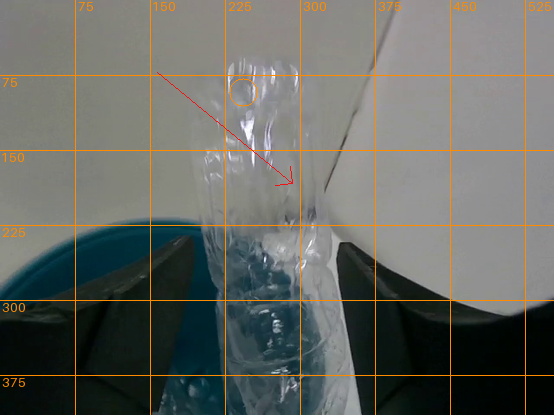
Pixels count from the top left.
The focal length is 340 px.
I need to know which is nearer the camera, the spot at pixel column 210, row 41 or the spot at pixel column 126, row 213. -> the spot at pixel column 210, row 41
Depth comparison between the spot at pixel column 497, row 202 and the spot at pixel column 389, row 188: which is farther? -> the spot at pixel column 389, row 188
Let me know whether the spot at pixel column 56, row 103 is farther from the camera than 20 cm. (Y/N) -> Y
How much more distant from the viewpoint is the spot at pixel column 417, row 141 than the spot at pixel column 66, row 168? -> 18.5 cm
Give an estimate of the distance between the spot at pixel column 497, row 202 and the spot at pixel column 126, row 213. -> 56.9 cm
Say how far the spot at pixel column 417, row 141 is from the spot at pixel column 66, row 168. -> 54.6 cm
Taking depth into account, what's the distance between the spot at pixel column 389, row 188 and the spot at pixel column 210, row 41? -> 42.8 cm
